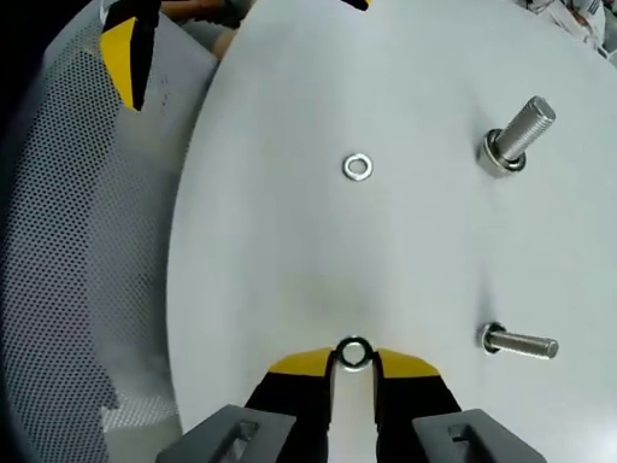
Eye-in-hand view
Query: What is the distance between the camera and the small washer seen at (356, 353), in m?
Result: 0.122
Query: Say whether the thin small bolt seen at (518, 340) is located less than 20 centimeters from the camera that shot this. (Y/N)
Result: Y
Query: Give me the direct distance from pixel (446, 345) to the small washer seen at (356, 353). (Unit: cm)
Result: 5.3
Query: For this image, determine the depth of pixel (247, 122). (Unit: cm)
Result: 17.6
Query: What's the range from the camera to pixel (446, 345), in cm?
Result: 11.9
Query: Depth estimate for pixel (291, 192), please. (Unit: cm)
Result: 15.5
